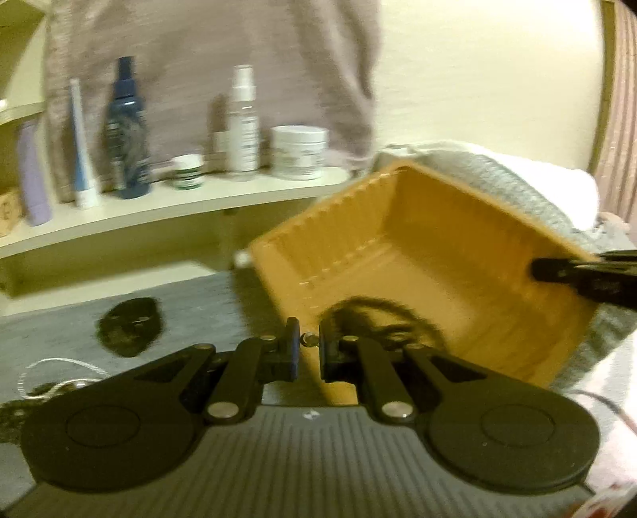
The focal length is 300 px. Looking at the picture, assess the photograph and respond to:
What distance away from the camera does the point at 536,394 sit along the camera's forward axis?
0.175 ft

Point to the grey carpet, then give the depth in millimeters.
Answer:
(207,303), 286 millimeters

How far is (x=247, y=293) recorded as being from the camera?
30.4 centimetres

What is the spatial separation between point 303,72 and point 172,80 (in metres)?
0.16

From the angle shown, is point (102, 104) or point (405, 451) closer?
point (405, 451)

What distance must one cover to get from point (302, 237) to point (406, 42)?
1.314ft

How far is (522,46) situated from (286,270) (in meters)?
0.89

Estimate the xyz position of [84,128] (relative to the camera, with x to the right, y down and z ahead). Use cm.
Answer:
(-24.6, -13.5, 23.0)

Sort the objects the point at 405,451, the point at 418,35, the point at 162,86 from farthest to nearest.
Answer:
the point at 418,35
the point at 162,86
the point at 405,451

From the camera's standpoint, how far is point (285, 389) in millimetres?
212

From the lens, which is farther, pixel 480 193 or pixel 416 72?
pixel 416 72

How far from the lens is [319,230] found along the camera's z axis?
31.5 centimetres

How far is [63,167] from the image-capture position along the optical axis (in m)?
0.24

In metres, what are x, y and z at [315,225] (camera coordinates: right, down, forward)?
(0.005, -0.029, 0.312)

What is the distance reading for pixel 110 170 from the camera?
0.883 feet

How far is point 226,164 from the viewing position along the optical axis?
0.34m

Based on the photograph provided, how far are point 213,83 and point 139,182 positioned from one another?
5.46 inches

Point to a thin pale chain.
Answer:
[59, 369]

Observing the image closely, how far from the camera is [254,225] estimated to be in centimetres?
35.6
